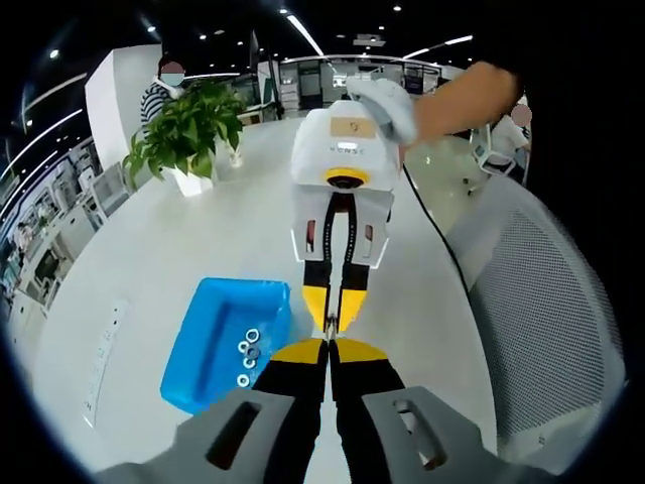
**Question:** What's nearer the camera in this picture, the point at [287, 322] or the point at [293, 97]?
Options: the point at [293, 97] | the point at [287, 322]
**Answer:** the point at [287, 322]

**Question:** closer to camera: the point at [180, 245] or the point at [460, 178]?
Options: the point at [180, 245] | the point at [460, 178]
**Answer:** the point at [180, 245]

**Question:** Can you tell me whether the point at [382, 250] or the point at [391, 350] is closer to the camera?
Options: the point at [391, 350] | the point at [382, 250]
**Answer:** the point at [382, 250]

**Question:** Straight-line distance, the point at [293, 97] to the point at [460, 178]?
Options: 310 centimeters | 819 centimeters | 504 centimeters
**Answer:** 504 centimeters

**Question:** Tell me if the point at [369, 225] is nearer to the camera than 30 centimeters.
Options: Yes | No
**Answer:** Yes

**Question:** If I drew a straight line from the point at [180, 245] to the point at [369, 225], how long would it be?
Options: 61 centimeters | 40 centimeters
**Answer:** 40 centimeters

